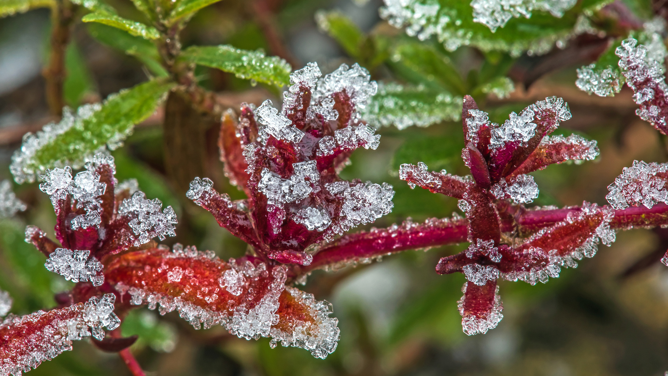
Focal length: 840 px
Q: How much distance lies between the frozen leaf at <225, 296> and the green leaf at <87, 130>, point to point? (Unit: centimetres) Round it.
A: Approximately 2 centimetres.
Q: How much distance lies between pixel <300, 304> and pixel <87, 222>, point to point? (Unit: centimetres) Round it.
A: Approximately 2 centimetres.
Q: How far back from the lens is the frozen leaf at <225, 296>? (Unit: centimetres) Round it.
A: Approximately 7 centimetres.
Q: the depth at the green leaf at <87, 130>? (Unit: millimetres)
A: Approximately 79 millimetres.
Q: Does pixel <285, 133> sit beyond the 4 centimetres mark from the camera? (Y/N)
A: Y.
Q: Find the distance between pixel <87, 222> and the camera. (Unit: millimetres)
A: Approximately 66 millimetres.
